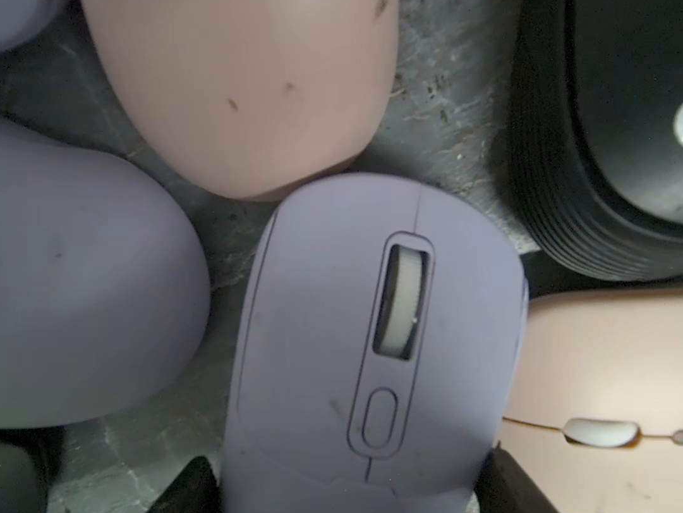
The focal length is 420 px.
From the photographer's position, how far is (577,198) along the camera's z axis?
8.0cm

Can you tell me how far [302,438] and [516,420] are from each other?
53 millimetres

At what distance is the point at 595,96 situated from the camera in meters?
0.07

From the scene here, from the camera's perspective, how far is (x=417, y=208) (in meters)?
0.08

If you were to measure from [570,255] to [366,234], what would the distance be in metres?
0.05

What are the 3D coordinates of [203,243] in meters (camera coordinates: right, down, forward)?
(-0.033, -0.003, 0.104)

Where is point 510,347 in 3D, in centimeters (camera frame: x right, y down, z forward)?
(3.3, 1.6, 8.2)

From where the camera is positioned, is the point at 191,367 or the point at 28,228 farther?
the point at 191,367

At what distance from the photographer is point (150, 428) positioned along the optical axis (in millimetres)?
117

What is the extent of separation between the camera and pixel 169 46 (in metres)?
0.07

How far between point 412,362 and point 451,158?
4.7 cm

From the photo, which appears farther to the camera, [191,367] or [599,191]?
[191,367]

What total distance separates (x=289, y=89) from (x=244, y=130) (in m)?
0.01

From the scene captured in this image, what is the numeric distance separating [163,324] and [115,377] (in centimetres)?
1.4

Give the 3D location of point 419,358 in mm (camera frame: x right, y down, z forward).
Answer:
(14, 17, 77)

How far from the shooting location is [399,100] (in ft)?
0.31

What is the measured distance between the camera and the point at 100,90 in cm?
9.4

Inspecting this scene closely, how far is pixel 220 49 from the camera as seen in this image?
0.07 meters

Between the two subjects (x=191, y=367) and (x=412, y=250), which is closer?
(x=412, y=250)

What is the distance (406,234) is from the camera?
7.7 centimetres

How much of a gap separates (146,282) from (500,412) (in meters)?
0.07
